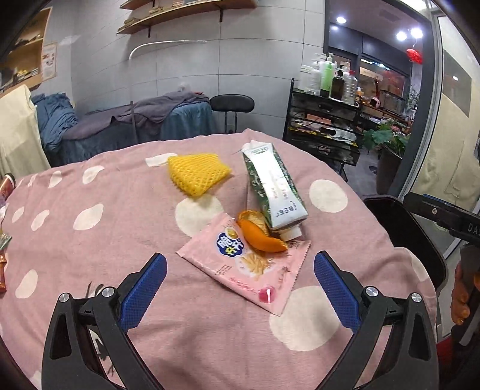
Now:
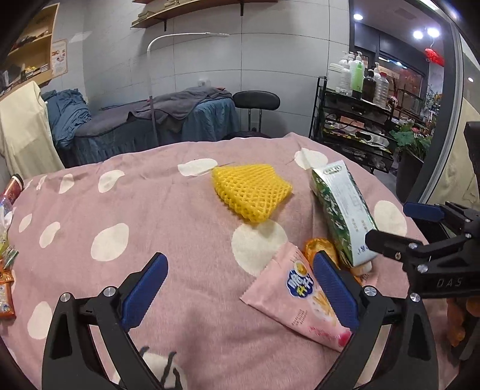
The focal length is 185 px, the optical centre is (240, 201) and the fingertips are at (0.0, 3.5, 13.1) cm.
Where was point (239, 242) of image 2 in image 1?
[181, 211]
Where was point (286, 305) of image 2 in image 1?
[213, 260]
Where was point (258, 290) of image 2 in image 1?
[191, 246]
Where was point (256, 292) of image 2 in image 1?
[189, 248]
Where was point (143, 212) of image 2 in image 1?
[115, 194]
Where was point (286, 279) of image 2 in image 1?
[216, 239]
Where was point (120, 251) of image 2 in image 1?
[95, 222]
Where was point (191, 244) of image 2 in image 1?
[145, 213]
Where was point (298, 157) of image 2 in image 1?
[245, 148]
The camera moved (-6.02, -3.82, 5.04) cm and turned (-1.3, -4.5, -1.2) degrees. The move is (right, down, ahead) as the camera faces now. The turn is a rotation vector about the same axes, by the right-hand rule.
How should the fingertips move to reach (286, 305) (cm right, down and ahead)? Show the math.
Same point in image 1: (213, 260)
Lens distortion: too large to triangulate
Depth by eye ≈ 15.1 cm
Right of the camera ≈ 4.3 cm
Down from the camera ≈ 9.9 cm
From the fingertips = (right, down, depth) - fingertips = (4.3, 9.9, 15.1) - (0.0, 3.5, 13.1) = (4.3, 6.4, 2.0) cm
Between the fingers? no
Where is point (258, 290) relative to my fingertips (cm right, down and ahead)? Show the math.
Same point in image 1: (191, 246)
Lens distortion: too large to triangulate
Depth by eye ≈ 16.4 cm
Right of the camera ≈ 1.7 cm
Down from the camera ≈ 8.7 cm
From the fingertips = (right, down, depth) - fingertips = (1.7, 8.7, 16.4) - (0.0, 3.5, 13.1) = (1.7, 5.2, 3.3) cm
Between the fingers? no
